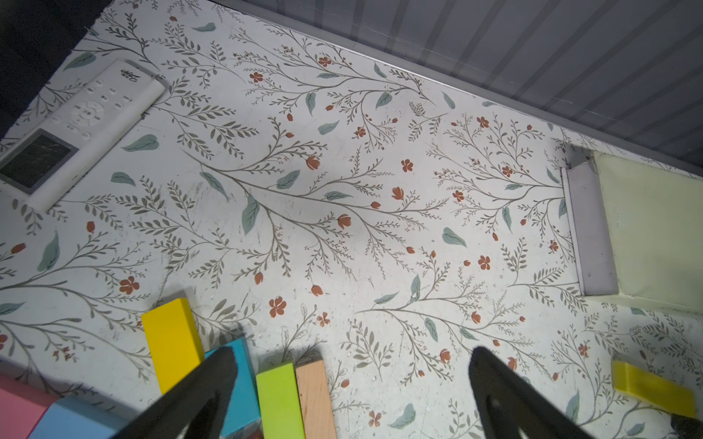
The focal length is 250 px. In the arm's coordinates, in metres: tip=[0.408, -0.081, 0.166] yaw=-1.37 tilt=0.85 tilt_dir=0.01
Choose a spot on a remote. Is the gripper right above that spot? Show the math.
Remote: pixel (77, 128)
Where the gripper would land: (317, 335)
Offset right in the picture: about -0.232 m
Offset up in the picture: about 0.169 m
Picture right, in the arm's axes = (cos(yaw), sin(yaw)) = (cos(-1.37), sin(-1.37)) = (0.199, -0.980)
Picture up, in the arm's axes = (-sin(yaw), cos(yaw)) = (0.980, 0.199)
Move = offset right * picture right + offset up * picture up = -0.232 * (0.199, -0.980) + 0.169 * (0.980, 0.199) = (0.119, 0.261) m
Goal = tip + move = (0.408, -0.081) + (0.119, 0.261) = (0.527, 0.180) m
Distance to move = sqrt(0.119^2 + 0.261^2) = 0.287 m
Lined up (within 0.02 m)? 0.287 >= 0.02, so no
